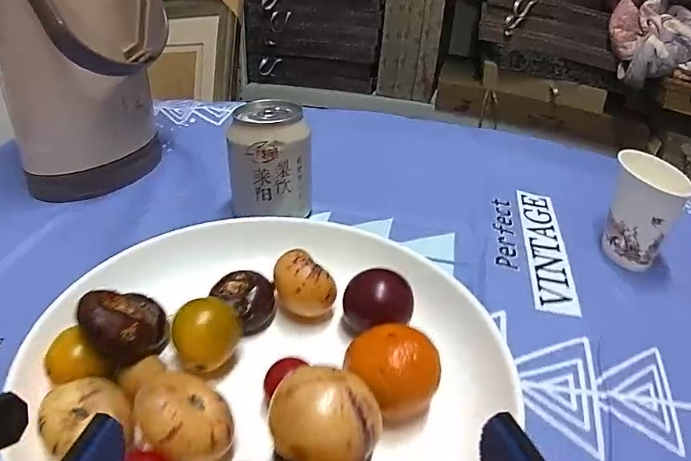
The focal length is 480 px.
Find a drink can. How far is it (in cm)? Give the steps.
Pixel: (270, 159)
Edges: (227, 158), (310, 158)
Apparent span = 310 - 227 = 83 px
True span: about 6.2 cm
Distance from the camera = focal length * true span / apparent span = 480 * 6.2 / 83 = 35.9 cm
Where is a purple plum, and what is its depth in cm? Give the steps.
Pixel: (378, 300)
Edges: (343, 307), (412, 290)
Apparent span = sqrt((412 - 343)^2 + (307 - 290)^2) = 71 px
True span: about 4.0 cm
Distance from the camera = focal length * true span / apparent span = 480 * 4.0 / 71 = 27.0 cm
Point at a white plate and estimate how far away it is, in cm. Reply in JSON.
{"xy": [457, 315], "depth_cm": 26.2}
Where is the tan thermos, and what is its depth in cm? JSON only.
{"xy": [74, 18], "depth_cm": 32.9}
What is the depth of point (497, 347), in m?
0.233
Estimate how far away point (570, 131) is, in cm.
109.8
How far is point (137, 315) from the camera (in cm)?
22.6
